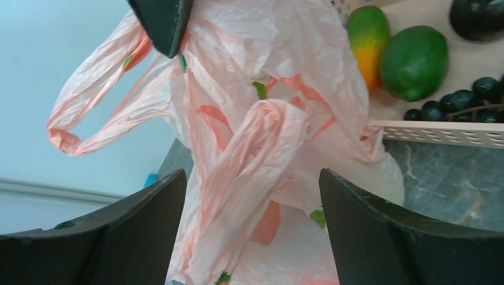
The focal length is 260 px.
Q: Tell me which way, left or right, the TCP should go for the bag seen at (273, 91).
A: right
